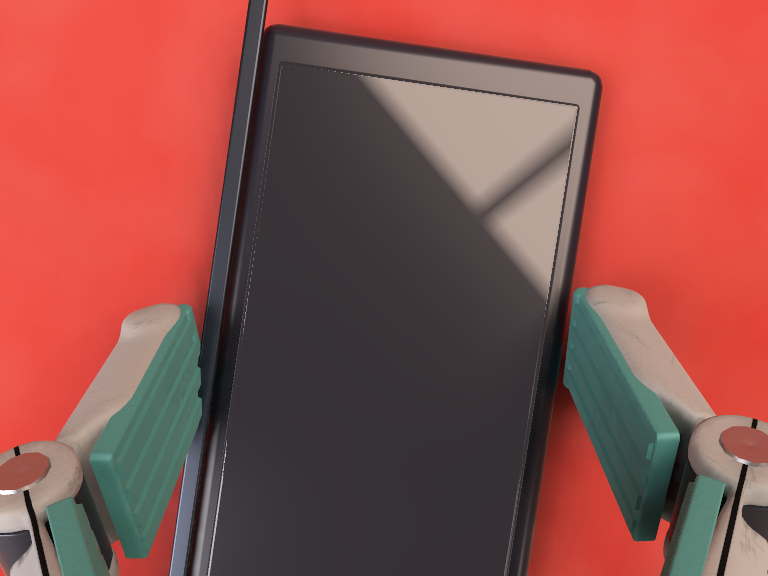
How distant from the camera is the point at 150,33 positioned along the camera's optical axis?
0.488 ft

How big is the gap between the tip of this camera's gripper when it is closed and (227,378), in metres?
0.034

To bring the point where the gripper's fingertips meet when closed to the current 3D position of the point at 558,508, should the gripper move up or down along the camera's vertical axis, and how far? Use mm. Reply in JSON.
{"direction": "down", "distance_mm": 35}

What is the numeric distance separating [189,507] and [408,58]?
4.17 inches

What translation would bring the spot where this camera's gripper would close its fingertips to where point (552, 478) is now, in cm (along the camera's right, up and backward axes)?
(3.8, -2.8, -1.4)

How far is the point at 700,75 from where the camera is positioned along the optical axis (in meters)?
0.146

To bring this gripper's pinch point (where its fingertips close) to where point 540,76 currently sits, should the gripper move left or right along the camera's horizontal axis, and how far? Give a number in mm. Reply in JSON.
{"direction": "right", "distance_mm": 33}

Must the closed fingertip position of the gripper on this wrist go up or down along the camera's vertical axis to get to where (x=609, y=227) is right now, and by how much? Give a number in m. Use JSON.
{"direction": "up", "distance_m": 0.029}

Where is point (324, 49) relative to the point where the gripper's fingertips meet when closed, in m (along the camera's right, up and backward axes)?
(-0.013, 0.066, -0.003)

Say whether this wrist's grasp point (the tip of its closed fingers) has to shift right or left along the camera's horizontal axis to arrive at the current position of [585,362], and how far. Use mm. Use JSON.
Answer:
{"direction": "right", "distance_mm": 39}

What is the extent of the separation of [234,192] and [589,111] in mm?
77

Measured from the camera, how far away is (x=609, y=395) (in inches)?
4.58

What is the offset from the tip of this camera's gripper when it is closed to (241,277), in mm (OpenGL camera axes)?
(-30, 17, -4)

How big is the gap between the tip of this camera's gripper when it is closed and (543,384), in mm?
35

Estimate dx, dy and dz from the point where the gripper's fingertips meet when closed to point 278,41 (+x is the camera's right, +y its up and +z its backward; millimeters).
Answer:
(-22, 67, -3)

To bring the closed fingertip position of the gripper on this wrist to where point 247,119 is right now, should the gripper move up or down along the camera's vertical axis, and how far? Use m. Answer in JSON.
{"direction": "up", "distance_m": 0.050}

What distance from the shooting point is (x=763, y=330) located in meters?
0.147

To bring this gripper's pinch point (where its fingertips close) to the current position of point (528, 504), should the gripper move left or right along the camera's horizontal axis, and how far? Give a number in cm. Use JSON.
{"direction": "right", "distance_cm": 3.1}

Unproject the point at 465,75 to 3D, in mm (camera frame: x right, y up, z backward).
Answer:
(17, 45, -139)
